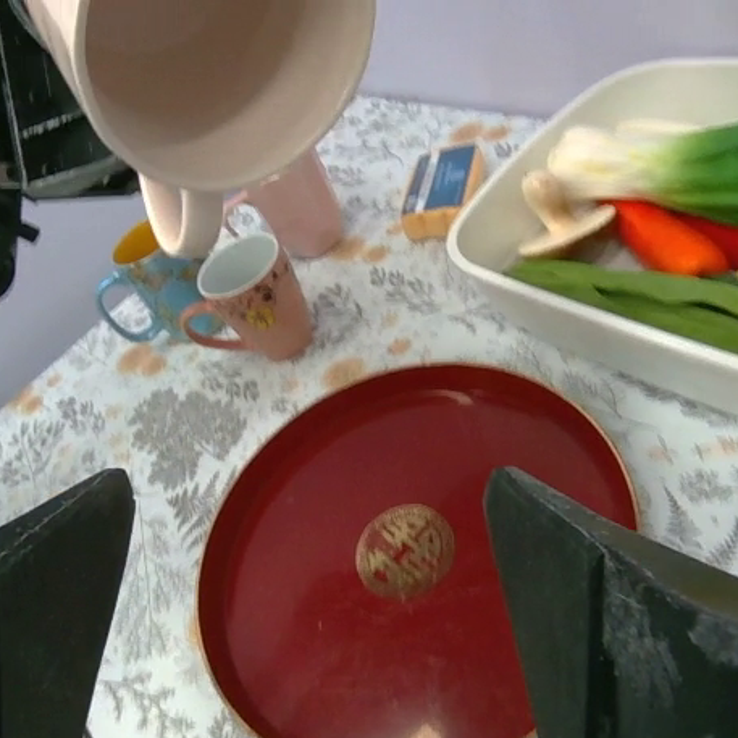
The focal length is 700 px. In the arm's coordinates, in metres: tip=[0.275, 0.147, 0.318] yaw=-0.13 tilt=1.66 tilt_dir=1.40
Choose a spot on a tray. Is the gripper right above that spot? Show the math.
Tray: at (349, 606)
Going straight down, the gripper lands: below the image
Gap right in the image: about -0.100 m
Gap up in the image: about 0.142 m
Image right, in the arm's axes = (cos(yaw), sin(yaw)) = (cos(-0.13), sin(-0.13)) = (0.992, -0.130)
Image up, in the arm's axes = (-sin(yaw), cos(yaw)) = (0.130, 0.992)
Move = gap right * image right + gap up * image up = -0.100 * (0.992, -0.130) + 0.142 * (0.130, 0.992) = (-0.081, 0.154) m
Goal = tip + move = (0.275, 0.147) + (-0.081, 0.154) = (0.194, 0.301) m
Distance to move = sqrt((-0.081)^2 + 0.154^2) = 0.174 m
Lined up (within 0.02 m)? 0.174 >= 0.02, so no
